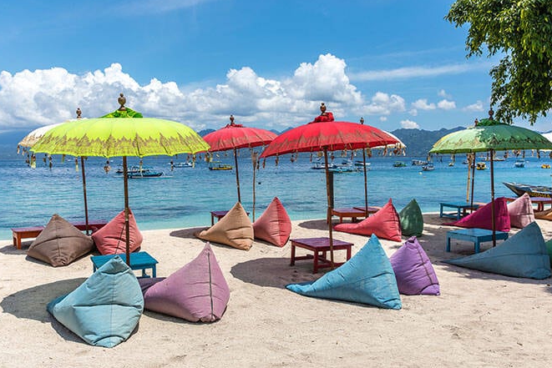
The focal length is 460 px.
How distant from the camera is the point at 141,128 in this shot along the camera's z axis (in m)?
4.73

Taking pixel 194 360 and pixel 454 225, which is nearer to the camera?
pixel 194 360

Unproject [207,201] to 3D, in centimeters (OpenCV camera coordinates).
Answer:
(-484, 124, 3241)

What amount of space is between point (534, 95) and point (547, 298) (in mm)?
4094

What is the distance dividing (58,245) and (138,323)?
349 centimetres

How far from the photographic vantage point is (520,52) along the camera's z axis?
771 centimetres

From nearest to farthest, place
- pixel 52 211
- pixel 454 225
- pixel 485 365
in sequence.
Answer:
pixel 485 365 < pixel 454 225 < pixel 52 211

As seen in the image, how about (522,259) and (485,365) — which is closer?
(485,365)

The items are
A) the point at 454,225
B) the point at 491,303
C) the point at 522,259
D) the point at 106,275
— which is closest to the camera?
the point at 106,275

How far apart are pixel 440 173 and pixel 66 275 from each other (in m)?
77.2

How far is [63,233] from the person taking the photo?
774 centimetres

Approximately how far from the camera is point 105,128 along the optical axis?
4.70 m

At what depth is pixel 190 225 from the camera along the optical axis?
62.7 ft

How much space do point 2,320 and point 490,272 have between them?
6.77 m

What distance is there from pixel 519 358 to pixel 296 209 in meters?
21.9

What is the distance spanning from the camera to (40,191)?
141 ft

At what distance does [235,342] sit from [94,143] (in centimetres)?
241

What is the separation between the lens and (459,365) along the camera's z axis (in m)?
3.87

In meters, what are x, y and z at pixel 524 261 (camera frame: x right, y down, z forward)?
(3.76, 1.17, 6.93)

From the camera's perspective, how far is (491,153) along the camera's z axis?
8518 millimetres

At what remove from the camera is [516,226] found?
11334 millimetres

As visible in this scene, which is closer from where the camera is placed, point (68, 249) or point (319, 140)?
point (319, 140)

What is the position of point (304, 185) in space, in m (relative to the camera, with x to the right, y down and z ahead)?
(3.03, 0.18, 48.90)
